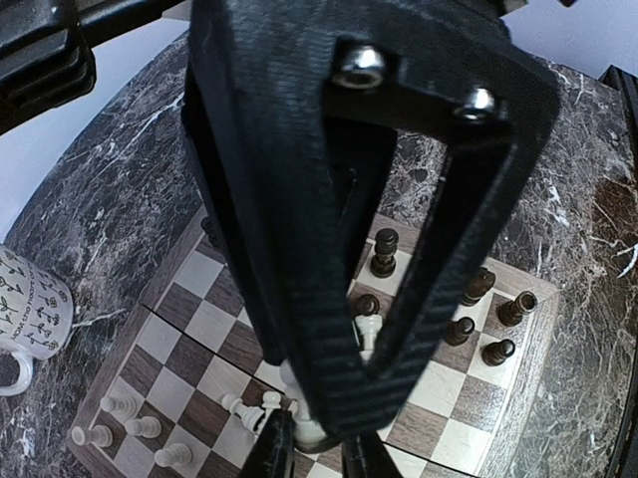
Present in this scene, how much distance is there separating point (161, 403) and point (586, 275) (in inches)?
13.65

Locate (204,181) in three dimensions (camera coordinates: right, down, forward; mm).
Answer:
(-27, -15, 83)

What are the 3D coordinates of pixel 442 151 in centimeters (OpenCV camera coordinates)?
(12.4, -8.4, 30.0)

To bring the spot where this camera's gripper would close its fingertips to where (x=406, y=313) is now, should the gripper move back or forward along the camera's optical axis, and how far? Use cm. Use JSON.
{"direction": "back", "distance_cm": 3.5}

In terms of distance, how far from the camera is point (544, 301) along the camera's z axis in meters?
0.20

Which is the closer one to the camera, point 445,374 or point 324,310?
point 324,310

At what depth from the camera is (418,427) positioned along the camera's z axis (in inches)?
6.99

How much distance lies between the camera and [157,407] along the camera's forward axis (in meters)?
0.20

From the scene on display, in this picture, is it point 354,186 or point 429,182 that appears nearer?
point 354,186

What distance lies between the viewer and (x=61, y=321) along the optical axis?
0.818ft

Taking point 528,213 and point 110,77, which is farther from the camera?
point 110,77

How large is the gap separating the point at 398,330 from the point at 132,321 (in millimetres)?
240

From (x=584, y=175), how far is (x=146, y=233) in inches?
17.38

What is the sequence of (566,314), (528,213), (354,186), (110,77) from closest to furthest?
(354,186) < (566,314) < (528,213) < (110,77)

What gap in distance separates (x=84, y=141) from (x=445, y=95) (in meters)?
0.51

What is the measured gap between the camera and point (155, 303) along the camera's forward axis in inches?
9.46

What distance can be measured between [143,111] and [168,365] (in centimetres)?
34.7

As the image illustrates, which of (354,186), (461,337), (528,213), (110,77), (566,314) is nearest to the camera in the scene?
(354,186)

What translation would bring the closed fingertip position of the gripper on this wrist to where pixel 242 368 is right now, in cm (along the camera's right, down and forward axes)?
(-4.7, 3.0, 11.7)

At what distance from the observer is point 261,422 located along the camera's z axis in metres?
0.18

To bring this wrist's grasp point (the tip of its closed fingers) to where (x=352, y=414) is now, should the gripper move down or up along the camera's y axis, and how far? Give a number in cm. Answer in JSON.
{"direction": "up", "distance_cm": 2.4}

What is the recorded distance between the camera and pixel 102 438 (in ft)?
0.61

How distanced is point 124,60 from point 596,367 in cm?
71.3

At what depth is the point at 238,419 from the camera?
19.5cm

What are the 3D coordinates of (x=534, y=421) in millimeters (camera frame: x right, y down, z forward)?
(159, 129, 183)

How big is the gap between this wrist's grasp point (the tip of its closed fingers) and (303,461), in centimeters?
11.7

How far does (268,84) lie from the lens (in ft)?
0.10
